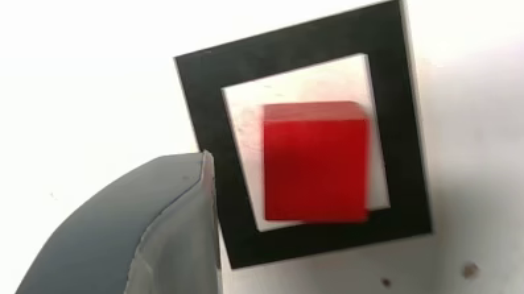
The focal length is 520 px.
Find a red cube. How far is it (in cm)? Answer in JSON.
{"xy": [314, 140], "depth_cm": 19.3}
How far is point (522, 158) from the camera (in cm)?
22.3
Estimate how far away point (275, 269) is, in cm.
25.6
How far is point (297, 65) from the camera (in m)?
0.220
